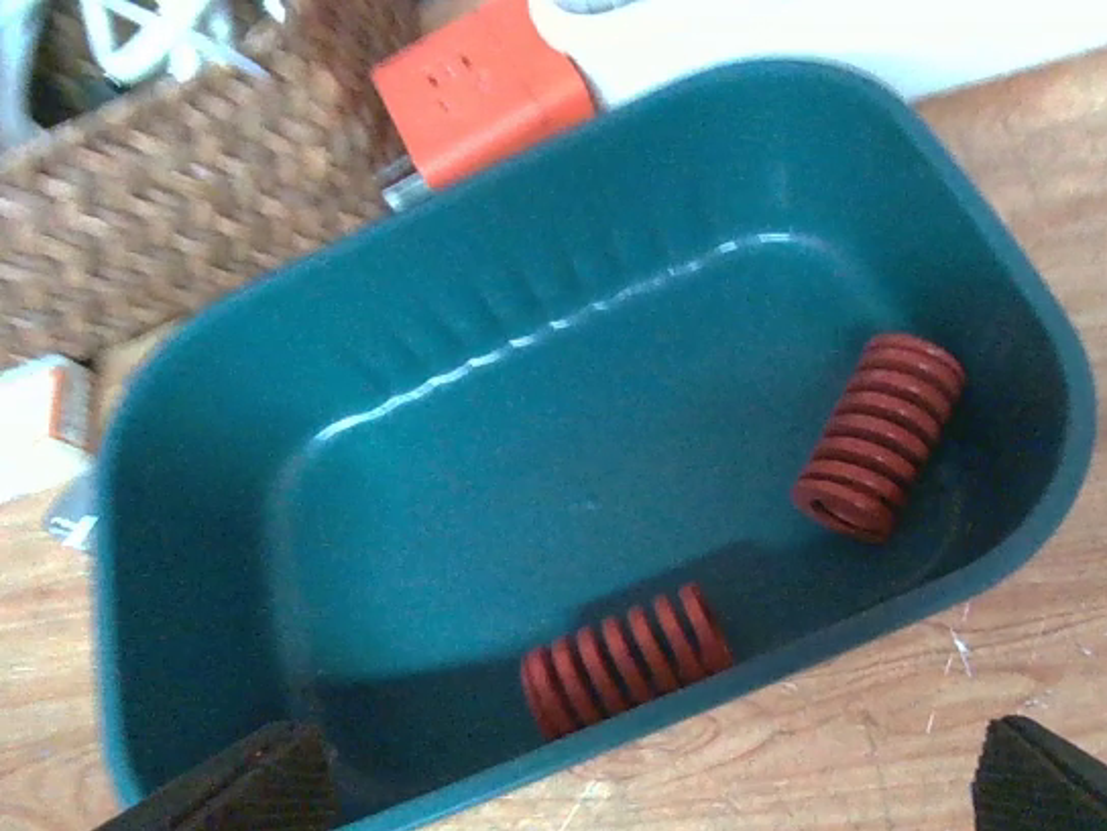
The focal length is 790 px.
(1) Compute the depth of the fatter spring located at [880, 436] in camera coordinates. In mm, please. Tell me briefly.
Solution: Roughly 207 mm.
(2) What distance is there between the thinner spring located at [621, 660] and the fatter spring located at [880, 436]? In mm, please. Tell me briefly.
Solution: About 89 mm, straight-line.
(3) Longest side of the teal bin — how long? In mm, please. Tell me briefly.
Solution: Looks like 244 mm.
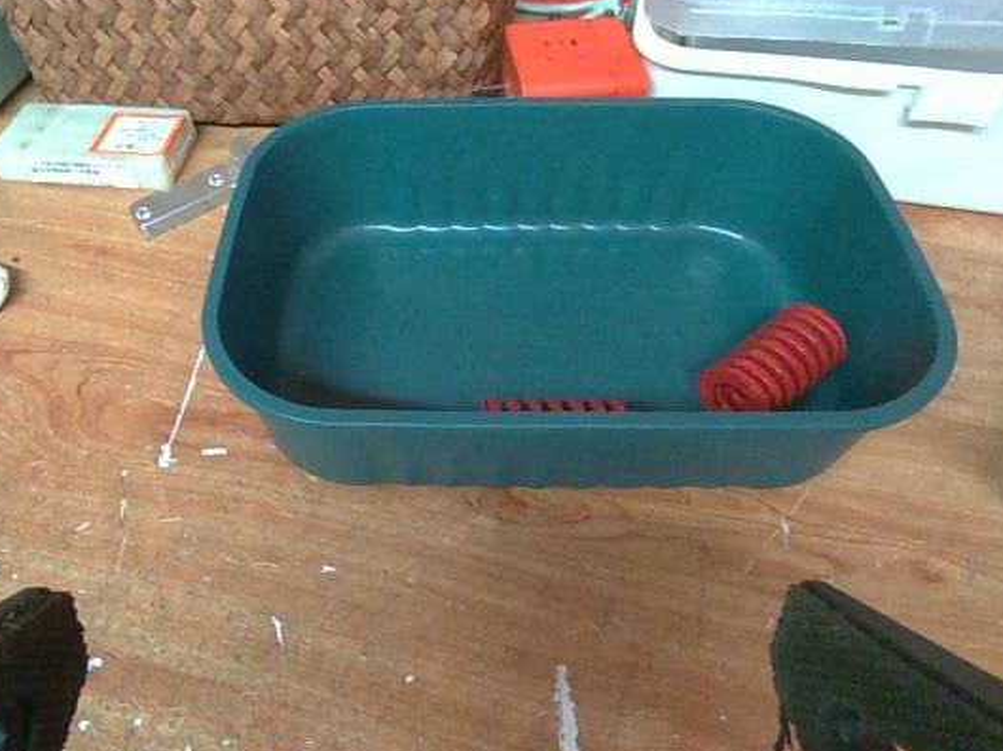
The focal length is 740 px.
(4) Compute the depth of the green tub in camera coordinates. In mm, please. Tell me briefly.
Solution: Roughly 221 mm.
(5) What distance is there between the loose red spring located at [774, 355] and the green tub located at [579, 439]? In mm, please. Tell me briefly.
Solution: About 101 mm, straight-line.
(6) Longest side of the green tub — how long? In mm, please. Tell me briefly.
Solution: Looks like 244 mm.
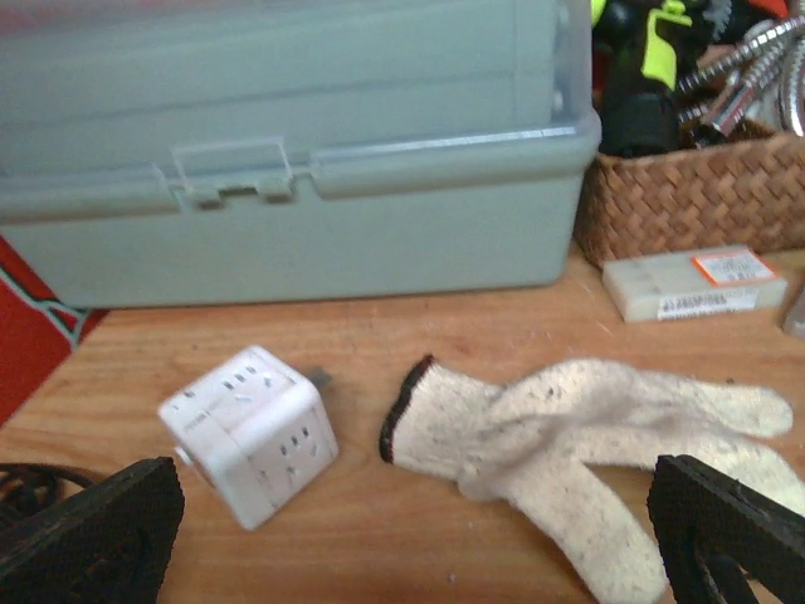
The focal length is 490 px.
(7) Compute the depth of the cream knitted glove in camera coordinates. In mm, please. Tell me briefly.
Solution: Roughly 203 mm.
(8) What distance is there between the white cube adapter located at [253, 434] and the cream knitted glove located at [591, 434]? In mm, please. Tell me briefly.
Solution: About 143 mm, straight-line.
